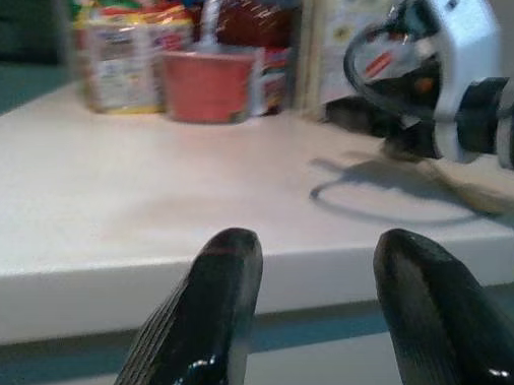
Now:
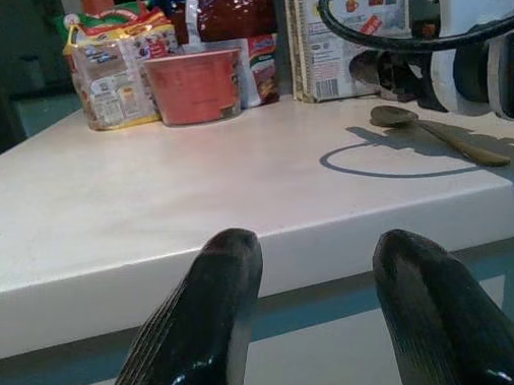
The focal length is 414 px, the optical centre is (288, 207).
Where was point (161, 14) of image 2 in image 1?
[180, 8]
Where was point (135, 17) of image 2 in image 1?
[151, 5]
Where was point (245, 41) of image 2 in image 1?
[261, 51]
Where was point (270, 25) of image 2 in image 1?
[286, 39]
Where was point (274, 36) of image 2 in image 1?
[289, 50]
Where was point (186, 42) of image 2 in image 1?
[200, 39]
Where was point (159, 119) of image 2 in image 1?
[163, 111]
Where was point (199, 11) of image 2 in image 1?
[219, 13]
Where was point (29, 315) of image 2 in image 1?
[74, 298]
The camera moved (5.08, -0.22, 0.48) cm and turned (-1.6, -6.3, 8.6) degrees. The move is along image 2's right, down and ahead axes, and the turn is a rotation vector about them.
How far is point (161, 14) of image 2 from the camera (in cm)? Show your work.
Same point in image 1: (180, 8)
Lens distortion: small
Without the rotation = (180, 8) rotated by (1.6, 6.3, -8.6) degrees = (197, 14)
Parallax in x = 197 − 161 = 36 px
Pixels from centre = 197 − 288 = -91 px
Depth = (focal length × move right − pixels from centre × move ahead) ÷ parallax = (414 × 5.08 − (-91) × 0.48) ÷ 36 = (2103.12 − (-43.68)) ÷ 36 = 2146.8 ÷ 36 = 59.6 cm
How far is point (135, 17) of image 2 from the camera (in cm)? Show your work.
Same point in image 1: (151, 5)
Lens distortion: small
Without the rotation = (151, 5) rotated by (1.6, 6.3, -8.6) degrees = (170, 17)
Parallax in x = 170 − 135 = 35 px
Pixels from centre = 170 − 288 = -118 px
Depth = (focal length × move right − pixels from centre × move ahead) ÷ parallax = (414 × 5.08 − (-118) × 0.48) ÷ 35 = (2103.12 − (-56.64)) ÷ 35 = 2159.76 ÷ 35 = 61.7 cm
